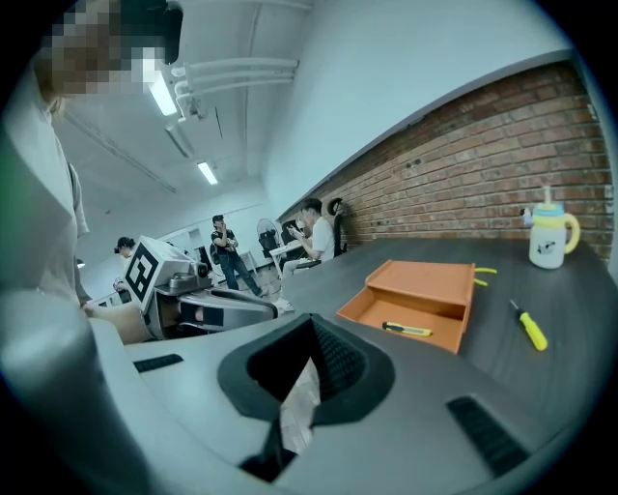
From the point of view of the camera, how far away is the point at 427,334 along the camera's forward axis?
0.197m

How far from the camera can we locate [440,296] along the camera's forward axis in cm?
20.7

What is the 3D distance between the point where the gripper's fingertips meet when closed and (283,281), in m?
0.705

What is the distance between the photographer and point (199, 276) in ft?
0.559

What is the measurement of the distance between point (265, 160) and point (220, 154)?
108.4 centimetres

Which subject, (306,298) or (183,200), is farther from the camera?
(183,200)

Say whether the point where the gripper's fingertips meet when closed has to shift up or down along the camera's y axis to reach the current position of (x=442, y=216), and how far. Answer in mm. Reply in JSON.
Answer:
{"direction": "up", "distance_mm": 212}

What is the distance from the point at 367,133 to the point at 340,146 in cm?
30.6

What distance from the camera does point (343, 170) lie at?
130.6 centimetres

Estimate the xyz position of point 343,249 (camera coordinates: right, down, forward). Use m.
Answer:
(0.342, 0.065, 1.482)

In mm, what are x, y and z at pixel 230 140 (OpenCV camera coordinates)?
(-1628, -2098, 2380)

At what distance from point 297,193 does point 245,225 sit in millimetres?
2696

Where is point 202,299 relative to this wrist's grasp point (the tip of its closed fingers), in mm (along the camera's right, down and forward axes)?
(-112, 8, 27)

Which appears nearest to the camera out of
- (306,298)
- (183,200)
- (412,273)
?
(412,273)

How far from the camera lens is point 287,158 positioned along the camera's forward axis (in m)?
2.068

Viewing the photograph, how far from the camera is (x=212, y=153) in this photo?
241.8cm

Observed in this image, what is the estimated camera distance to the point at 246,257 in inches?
166.53

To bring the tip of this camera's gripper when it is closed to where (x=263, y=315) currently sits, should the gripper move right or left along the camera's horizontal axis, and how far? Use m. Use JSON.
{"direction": "left", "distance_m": 0.043}

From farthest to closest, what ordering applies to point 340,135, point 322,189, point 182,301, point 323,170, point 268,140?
point 268,140 > point 322,189 > point 323,170 > point 340,135 > point 182,301

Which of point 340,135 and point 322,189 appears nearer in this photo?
point 340,135

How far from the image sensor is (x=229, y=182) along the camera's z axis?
399.8cm

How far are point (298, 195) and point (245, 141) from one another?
6.233 ft

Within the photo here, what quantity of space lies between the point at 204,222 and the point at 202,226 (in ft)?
0.431

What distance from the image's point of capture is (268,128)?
2.311 m

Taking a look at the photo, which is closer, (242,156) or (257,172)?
(242,156)

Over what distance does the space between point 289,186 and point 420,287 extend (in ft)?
8.135

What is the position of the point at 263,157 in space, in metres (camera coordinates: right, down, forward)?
(-1.209, -2.222, 3.322)
